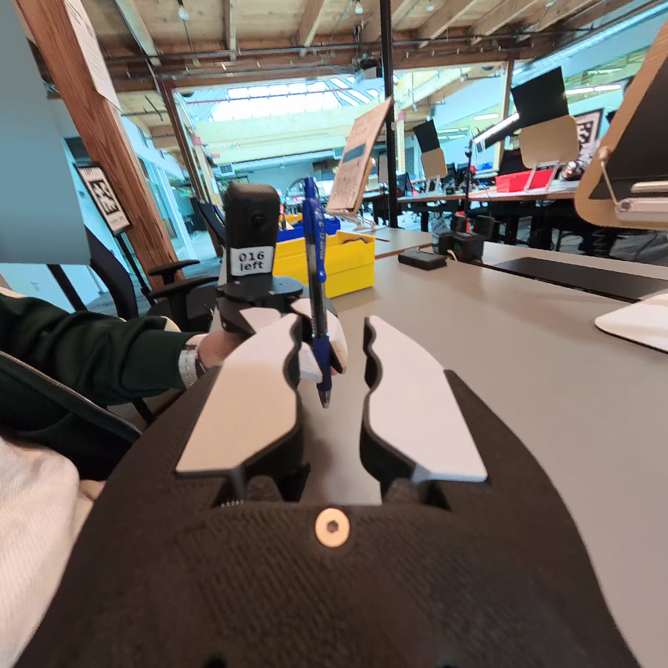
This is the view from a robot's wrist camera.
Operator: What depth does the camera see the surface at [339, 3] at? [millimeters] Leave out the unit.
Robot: 4065
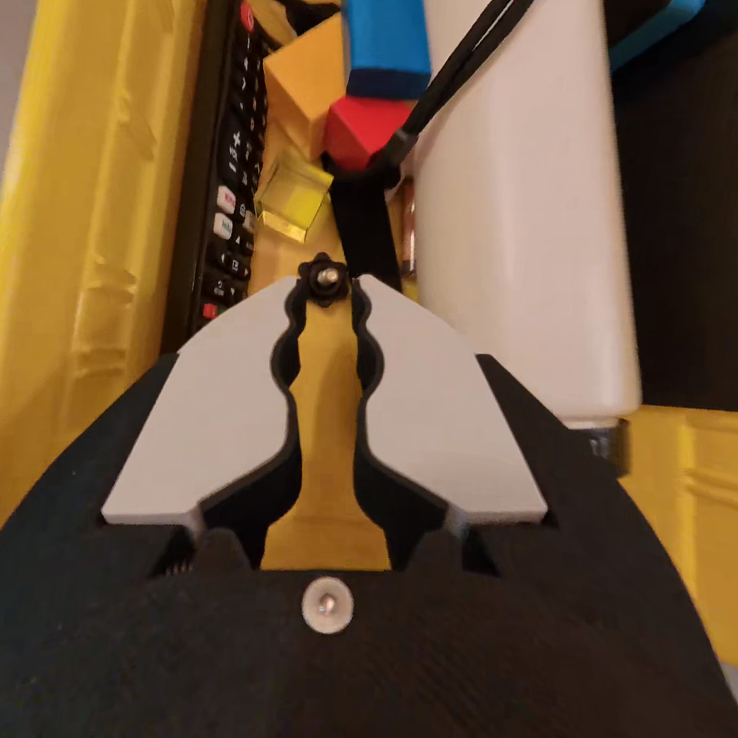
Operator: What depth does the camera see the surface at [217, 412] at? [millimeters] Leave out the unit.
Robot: 80
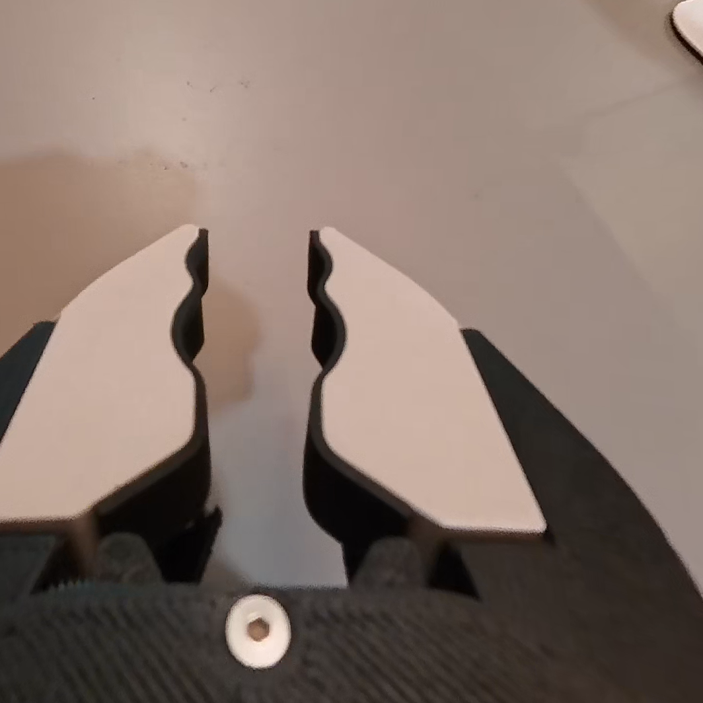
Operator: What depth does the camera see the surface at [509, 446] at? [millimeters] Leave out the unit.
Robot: 82
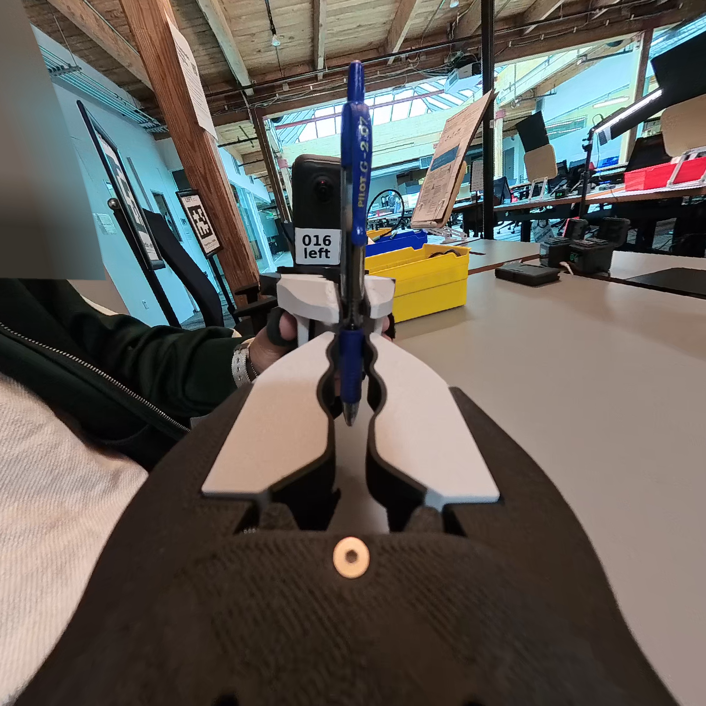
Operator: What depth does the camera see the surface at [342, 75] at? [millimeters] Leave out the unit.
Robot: 4858
